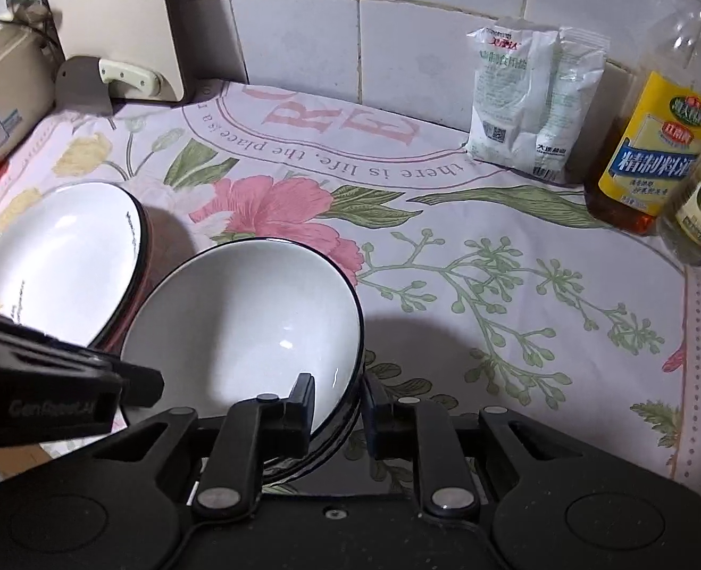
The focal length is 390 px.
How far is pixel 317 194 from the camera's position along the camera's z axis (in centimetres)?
33.5

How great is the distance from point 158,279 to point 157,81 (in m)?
0.26

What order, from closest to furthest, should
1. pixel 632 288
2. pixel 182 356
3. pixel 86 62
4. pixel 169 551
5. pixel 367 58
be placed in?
1. pixel 169 551
2. pixel 182 356
3. pixel 632 288
4. pixel 367 58
5. pixel 86 62

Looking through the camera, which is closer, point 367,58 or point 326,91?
point 367,58

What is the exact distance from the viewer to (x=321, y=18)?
1.084 feet

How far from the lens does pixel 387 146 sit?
36.5cm

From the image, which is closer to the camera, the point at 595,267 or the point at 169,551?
the point at 169,551

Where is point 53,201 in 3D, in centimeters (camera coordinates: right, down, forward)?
(-28.4, -8.3, 29.6)

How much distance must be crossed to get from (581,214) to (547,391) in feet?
0.57

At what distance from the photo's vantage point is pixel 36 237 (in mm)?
291

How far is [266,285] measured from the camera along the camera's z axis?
0.18 metres

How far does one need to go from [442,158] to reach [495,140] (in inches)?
2.22

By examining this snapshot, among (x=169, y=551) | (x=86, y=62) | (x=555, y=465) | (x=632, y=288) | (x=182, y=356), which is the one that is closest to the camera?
(x=169, y=551)

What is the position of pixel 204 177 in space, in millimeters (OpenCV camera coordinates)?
(-140, -104, 354)

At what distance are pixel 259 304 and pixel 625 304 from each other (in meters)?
0.29

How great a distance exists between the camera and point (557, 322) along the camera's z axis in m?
0.27

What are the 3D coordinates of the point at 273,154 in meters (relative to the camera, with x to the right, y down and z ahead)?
(-0.074, -0.127, 0.365)

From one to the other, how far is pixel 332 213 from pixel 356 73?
17.5 centimetres

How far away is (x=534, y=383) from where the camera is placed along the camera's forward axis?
0.25 meters

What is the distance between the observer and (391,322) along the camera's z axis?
272 mm

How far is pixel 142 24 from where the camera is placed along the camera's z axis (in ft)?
1.10

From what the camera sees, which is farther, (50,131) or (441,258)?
(50,131)

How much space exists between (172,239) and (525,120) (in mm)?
320
